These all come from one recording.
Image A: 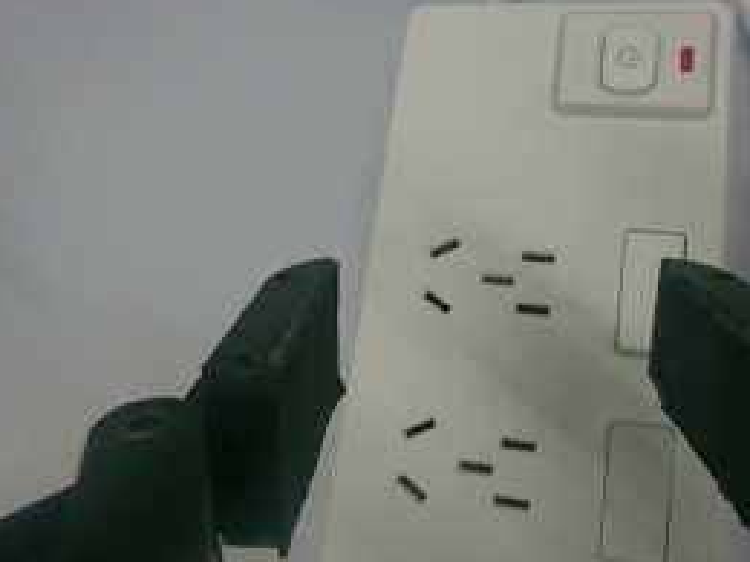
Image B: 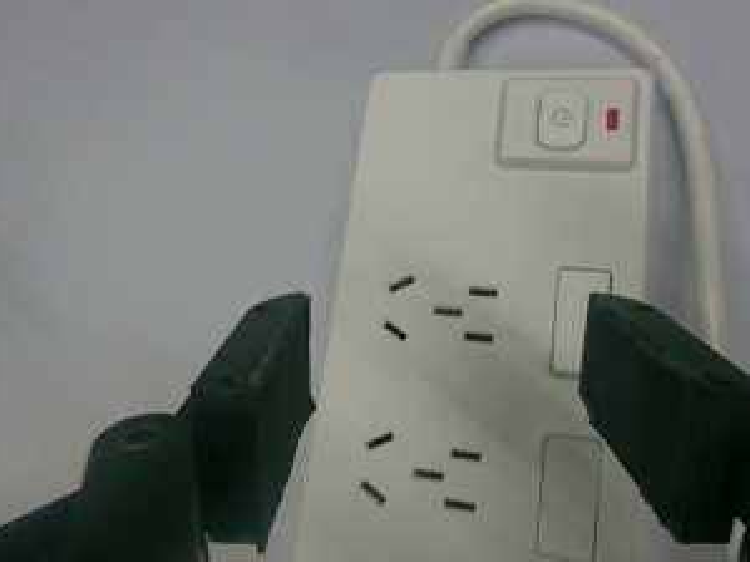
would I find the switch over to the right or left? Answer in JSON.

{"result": "right"}

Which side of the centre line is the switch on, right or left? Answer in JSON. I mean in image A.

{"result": "right"}

